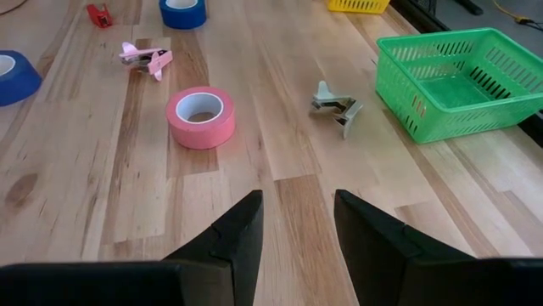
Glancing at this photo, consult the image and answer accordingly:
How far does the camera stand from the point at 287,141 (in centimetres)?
26.3

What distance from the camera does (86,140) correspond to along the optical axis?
0.250m

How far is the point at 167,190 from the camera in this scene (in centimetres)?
22.2

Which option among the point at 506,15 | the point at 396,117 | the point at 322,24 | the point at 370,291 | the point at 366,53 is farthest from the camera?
the point at 506,15

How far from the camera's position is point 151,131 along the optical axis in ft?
0.860

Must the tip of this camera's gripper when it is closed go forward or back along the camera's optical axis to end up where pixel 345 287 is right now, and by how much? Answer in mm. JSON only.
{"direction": "forward", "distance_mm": 75}

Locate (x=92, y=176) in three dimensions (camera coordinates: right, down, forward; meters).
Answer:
(-0.153, 0.019, 0.227)

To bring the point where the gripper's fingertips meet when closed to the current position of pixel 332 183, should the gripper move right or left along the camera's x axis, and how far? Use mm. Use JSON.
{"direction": "right", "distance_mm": 37}

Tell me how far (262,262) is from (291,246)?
0.078ft

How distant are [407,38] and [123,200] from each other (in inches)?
12.15

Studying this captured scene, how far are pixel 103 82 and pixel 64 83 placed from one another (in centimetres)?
4.0

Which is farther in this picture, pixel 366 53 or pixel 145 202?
pixel 366 53

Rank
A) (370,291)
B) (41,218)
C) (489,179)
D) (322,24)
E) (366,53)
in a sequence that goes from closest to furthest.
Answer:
(370,291), (41,218), (489,179), (366,53), (322,24)

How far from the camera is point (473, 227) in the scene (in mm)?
217

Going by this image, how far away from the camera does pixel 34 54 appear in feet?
1.075

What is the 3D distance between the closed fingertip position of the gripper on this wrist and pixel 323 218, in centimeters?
11.4

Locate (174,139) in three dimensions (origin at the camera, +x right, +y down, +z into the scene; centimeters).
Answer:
(-9.6, -1.3, 25.7)

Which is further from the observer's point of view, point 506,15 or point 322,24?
point 506,15

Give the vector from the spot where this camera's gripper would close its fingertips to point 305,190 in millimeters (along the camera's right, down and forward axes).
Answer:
(14, 12, 121)

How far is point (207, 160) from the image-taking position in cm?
24.4

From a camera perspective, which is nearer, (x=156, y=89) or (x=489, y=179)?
(x=489, y=179)

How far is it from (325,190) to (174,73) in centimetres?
22.2

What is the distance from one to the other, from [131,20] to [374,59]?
0.345 meters

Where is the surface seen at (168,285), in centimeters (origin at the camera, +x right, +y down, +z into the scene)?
(-1.4, 1.7, 3.6)

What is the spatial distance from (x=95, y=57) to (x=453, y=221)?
1.368 ft

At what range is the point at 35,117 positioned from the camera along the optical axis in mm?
264

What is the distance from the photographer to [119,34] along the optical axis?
0.367m
